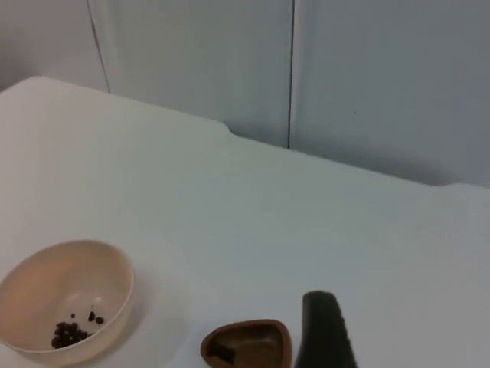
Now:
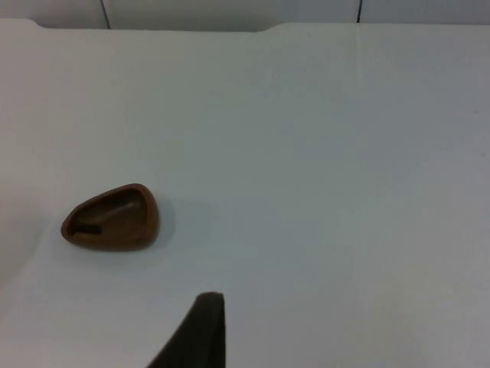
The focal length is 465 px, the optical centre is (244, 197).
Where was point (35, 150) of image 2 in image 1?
[197, 252]
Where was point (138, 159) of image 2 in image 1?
[284, 289]
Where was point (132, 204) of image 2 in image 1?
[270, 340]
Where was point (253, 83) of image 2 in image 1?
[415, 241]
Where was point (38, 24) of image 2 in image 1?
[228, 129]
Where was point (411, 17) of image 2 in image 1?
out of view
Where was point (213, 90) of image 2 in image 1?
[373, 237]
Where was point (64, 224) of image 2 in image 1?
[204, 341]
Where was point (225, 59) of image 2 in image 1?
[391, 206]
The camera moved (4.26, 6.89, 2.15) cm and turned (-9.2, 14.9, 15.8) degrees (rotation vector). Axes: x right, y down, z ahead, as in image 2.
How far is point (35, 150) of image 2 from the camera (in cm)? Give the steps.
Same point in image 1: (197, 252)
Lens distortion: small
With the camera's turn undone = (197, 252) rotated by (9.2, -14.9, -15.8) degrees = (79, 207)
Shift in y = 207 - 150 = 57 px
Pixels from centre = 207 - 197 = 10 px
Depth = (focal length * move down - pixels from centre * move ahead) / shift = (465 * 6.89 - 10 * 2.15) / 57 = (3203.85 - 21.5) / 57 = 3182.35 / 57 = 55.8 cm
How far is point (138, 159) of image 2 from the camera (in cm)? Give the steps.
Same point in image 1: (284, 289)
Lens distortion: small
With the camera's turn undone = (284, 289) rotated by (9.2, -14.9, -15.8) degrees = (177, 216)
Shift in y = 216 - 159 = 57 px
Pixels from centre = 216 - 197 = 19 px
Depth = (focal length * move down - pixels from centre * move ahead) / shift = (465 * 6.89 - 19 * 2.15) / 57 = (3203.85 - 40.85) / 57 = 3163 / 57 = 55.5 cm
